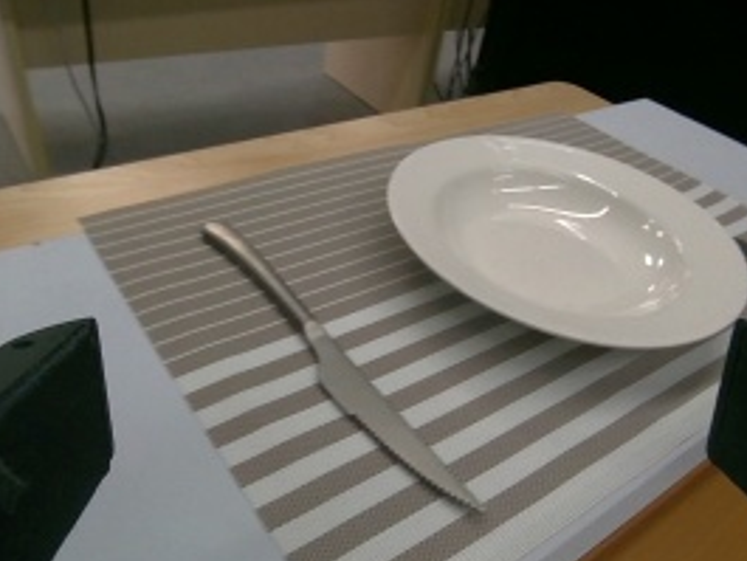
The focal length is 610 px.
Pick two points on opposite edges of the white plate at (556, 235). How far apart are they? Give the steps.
Physical size ≈ 20.7 cm
Edge pixels: (390, 182), (745, 301)
Size in the image = √((745 - 390)² + (301 - 182)²) = 374 px
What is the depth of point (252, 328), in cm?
32.0
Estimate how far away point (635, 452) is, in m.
0.29
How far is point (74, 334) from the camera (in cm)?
8.3
